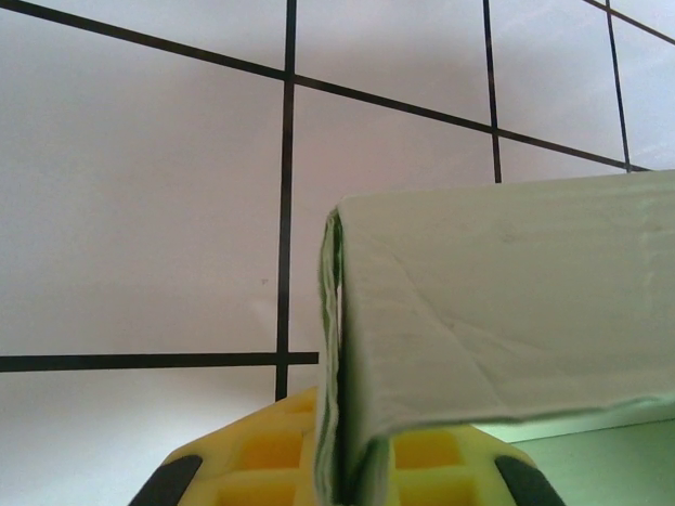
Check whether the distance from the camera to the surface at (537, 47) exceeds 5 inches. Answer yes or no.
yes
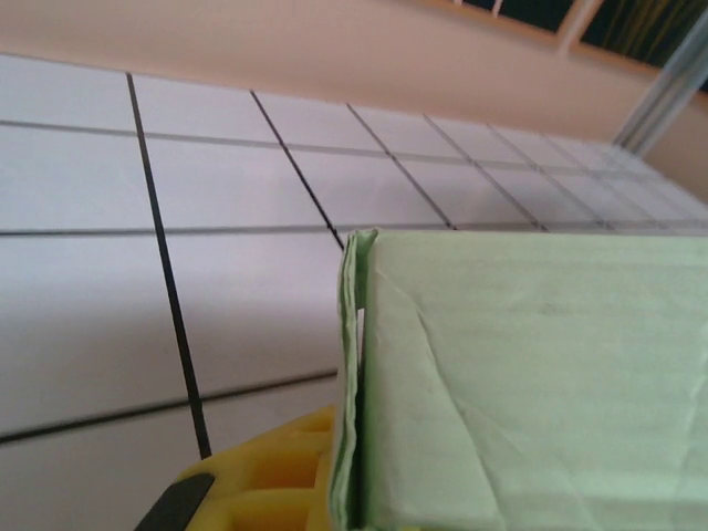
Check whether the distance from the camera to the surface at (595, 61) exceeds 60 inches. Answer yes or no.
no
